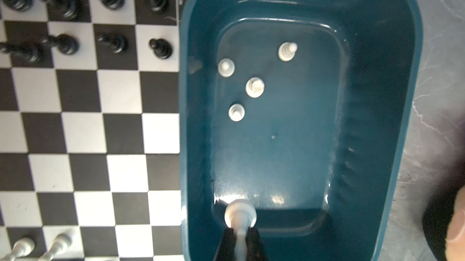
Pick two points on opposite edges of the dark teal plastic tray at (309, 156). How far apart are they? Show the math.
True span ≈ 16.3 cm
Opposite edges: (181, 132), (405, 132)
Span in pixels = 405 - 181 = 224 px
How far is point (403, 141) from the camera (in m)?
0.141
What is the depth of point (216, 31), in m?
0.173
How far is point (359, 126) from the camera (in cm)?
17.9
